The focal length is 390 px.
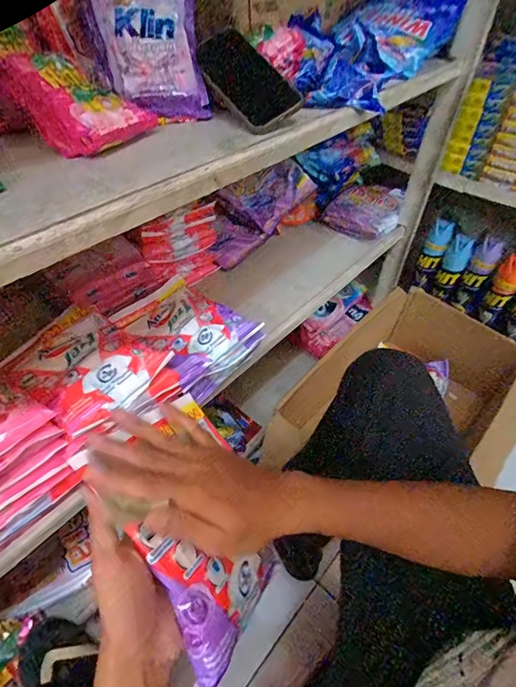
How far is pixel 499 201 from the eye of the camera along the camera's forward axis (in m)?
0.896

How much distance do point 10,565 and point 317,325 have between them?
0.798m

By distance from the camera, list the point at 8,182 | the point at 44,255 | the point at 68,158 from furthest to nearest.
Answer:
the point at 68,158 → the point at 8,182 → the point at 44,255

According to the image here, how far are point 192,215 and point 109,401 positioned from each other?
0.406 metres

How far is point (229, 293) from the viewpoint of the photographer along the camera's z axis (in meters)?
0.797

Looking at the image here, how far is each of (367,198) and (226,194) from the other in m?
0.375

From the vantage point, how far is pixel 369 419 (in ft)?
2.105

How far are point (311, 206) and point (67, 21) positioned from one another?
2.007 feet

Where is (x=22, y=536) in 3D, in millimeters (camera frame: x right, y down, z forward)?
(-274, 224, 452)

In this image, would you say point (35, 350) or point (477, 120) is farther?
point (477, 120)

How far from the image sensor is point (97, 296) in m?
0.622

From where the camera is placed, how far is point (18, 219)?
310 millimetres

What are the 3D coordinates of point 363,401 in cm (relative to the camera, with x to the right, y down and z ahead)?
(17.6, 9.7, 64.3)

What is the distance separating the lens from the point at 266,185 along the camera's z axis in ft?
2.957

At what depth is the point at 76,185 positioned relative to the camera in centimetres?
35.3

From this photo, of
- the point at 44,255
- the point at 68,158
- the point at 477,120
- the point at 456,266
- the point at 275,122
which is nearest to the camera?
the point at 44,255

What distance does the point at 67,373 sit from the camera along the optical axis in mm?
492

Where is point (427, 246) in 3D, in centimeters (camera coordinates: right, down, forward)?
(47.4, -27.1, 107.3)

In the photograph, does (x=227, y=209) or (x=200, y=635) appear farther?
(x=227, y=209)

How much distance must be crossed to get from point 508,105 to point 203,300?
71.6cm

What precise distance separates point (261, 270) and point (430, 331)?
59.6 centimetres

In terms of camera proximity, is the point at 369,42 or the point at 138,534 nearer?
the point at 138,534

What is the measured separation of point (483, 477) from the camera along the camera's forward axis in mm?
1183
